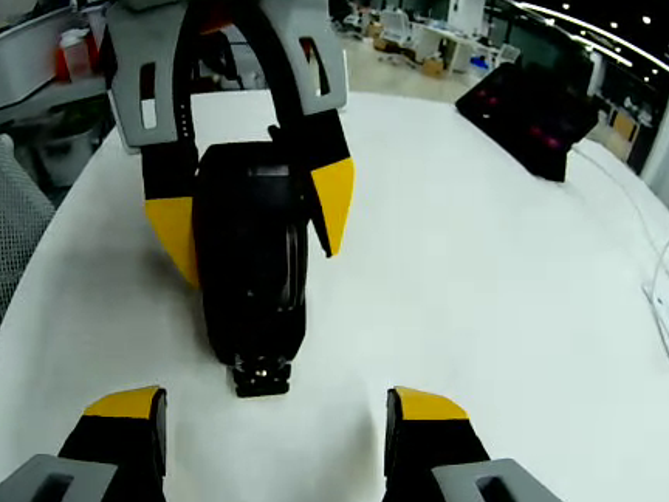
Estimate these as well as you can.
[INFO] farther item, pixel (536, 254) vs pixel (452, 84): Pixel (452, 84)
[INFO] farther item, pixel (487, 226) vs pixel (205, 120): Pixel (205, 120)
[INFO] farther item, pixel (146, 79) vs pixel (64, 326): Pixel (64, 326)
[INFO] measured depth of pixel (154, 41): 10cm
